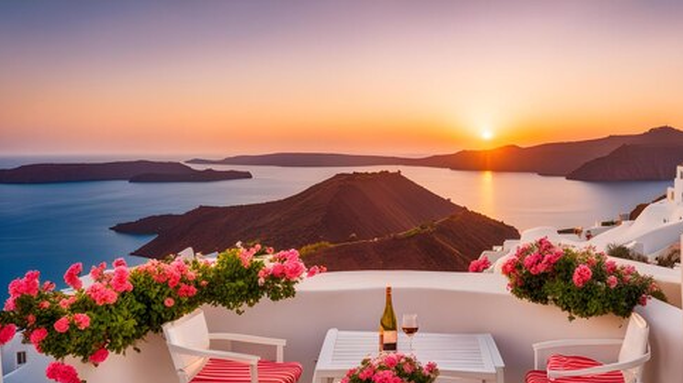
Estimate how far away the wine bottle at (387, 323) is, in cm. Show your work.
Endpoints: (388, 285), (388, 352)
Actual span: about 39.1 cm
Apparent span = 352 - 285 = 67 px
Focal length: about 730 px
Distance from the camera = focal length * actual span / apparent span = 730 * 39.1 / 67 = 426.0 cm
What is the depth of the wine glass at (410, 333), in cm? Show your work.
Endpoints: (407, 313), (412, 352)
Actual span: about 22.2 cm
Apparent span = sqrt((412 - 407)^2 + (352 - 313)^2) = 39 px
Distance from the camera = focal length * actual span / apparent span = 730 * 22.2 / 39 = 415.5 cm
